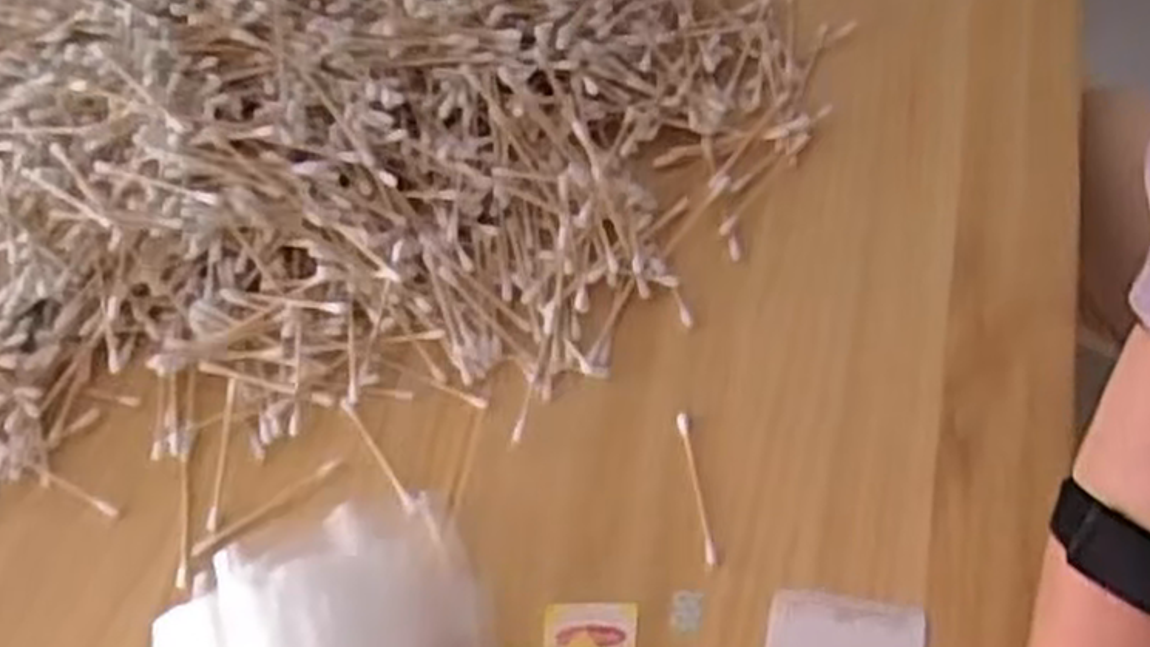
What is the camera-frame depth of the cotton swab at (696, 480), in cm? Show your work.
Edges: (680, 410), (713, 569)
Real size across the view ≈ 6.9 cm
Size in the image = √((713 − 680)² + (569 − 410)²) = 162 px
Focal length ≈ 1210 px
Depth = focal length × real size / size in the image = 1210 × 6.9 / 162 = 51.5 cm
